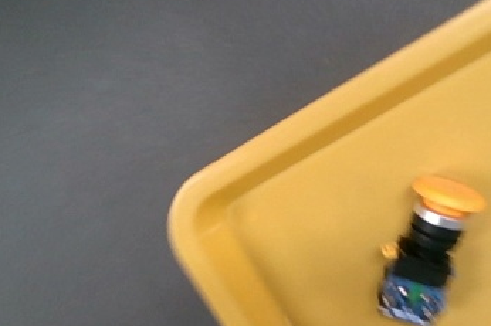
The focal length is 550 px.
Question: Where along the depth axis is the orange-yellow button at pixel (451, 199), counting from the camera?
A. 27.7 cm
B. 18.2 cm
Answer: A

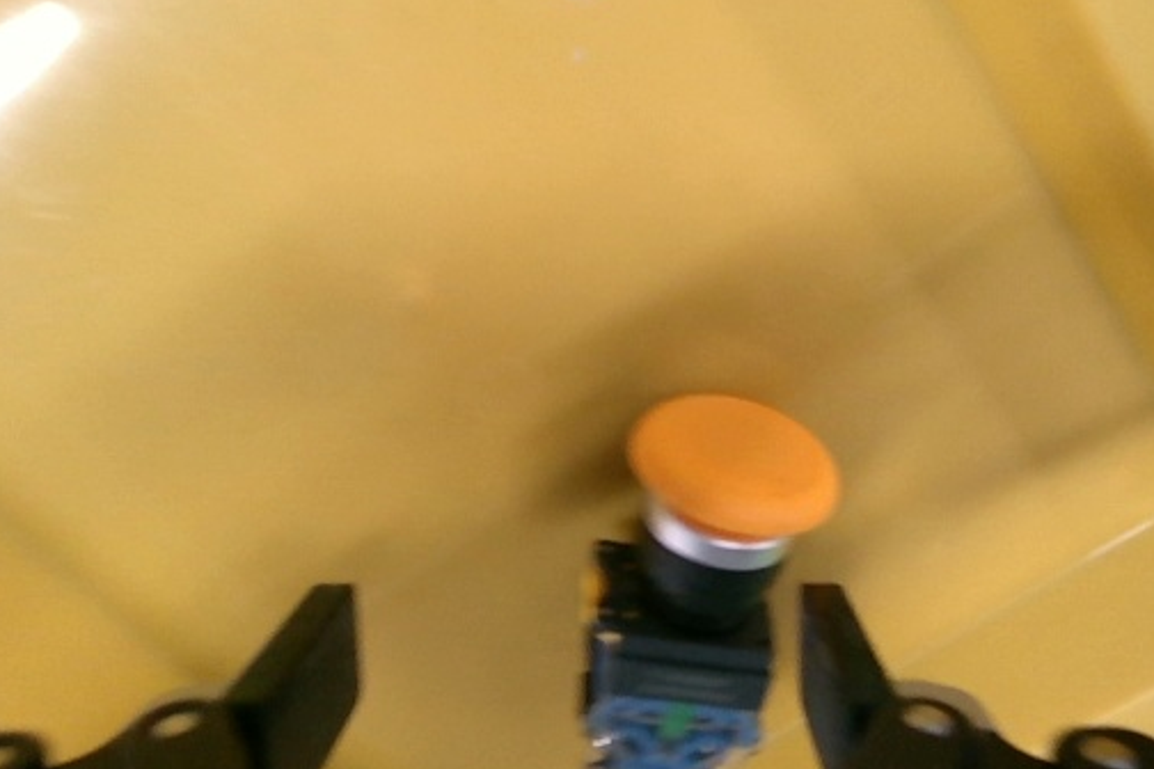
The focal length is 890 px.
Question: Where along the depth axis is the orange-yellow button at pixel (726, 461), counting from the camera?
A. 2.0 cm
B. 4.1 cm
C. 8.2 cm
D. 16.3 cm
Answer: D

